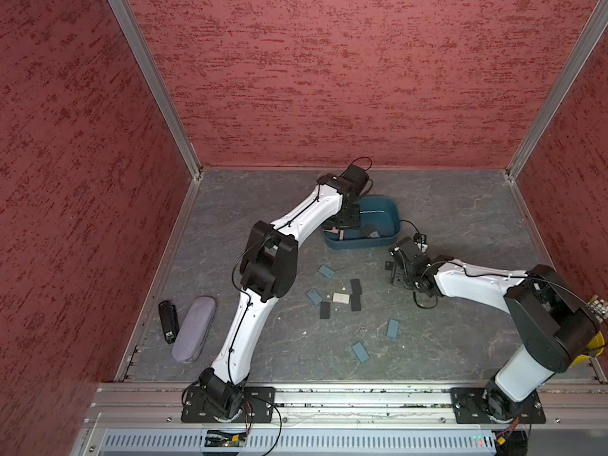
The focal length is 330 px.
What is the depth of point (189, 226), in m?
1.08
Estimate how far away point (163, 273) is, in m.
1.01
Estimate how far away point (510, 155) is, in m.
1.22
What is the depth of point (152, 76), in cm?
95.5
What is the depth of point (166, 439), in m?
0.72
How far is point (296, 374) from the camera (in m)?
0.80
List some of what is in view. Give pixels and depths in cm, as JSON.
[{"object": "blue eraser", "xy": [393, 327], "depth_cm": 86.7}, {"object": "black eraser mid right", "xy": [371, 230], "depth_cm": 101.8}, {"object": "grey eraser tilted", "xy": [408, 312], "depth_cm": 89.6}, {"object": "blue eraser tilted top", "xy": [327, 272], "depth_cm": 96.2}, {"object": "blue eraser", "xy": [313, 295], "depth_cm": 91.7}, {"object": "aluminium front rail", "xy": [367, 407], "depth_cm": 76.8}]
